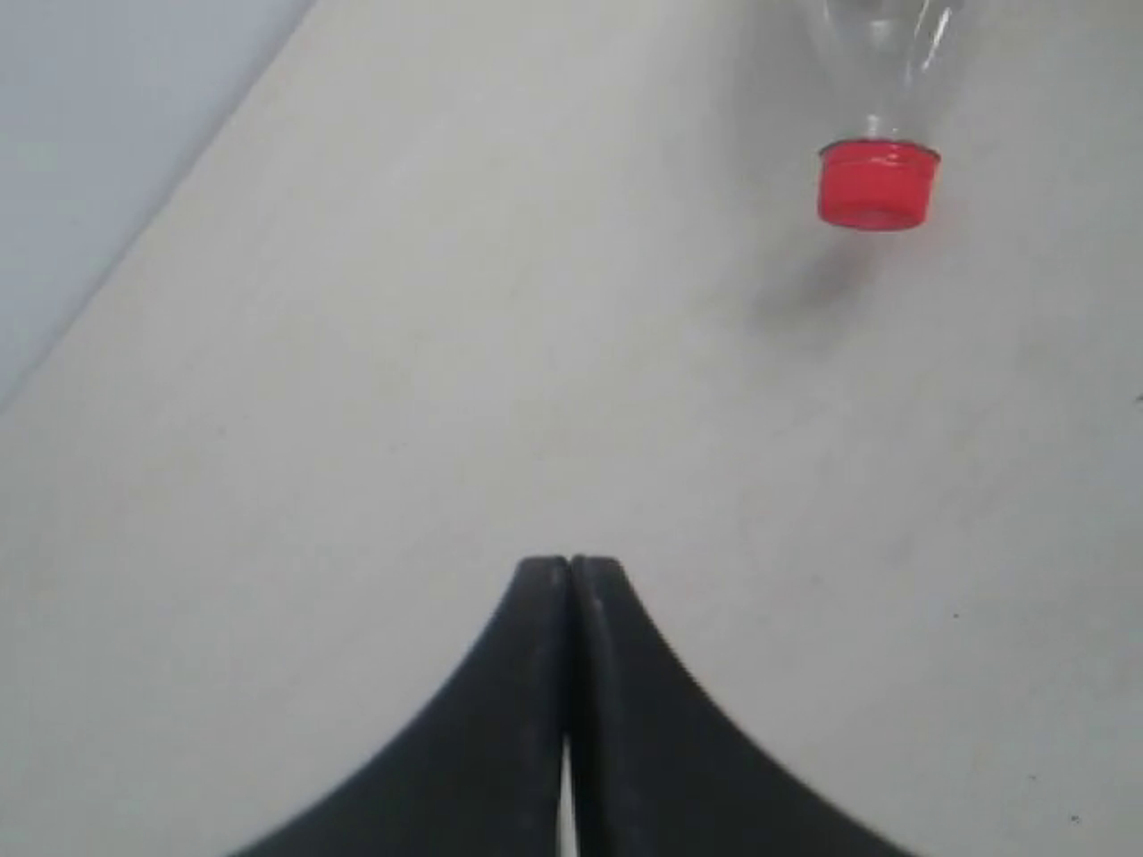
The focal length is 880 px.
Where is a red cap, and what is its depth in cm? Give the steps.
Position in the image: (876, 179)
Edge pixels: (820, 180), (930, 189)
Size in pixels = sqrt((930 - 820)**2 + (189 - 180)**2) = 110 px
Physical size ~ 3.1 cm
Distance = focal length * physical size / size in pixels = 880 * 3.1 / 110 = 24.8 cm
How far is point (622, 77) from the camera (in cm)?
34.7
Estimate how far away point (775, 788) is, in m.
0.068
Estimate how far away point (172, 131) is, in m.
0.486
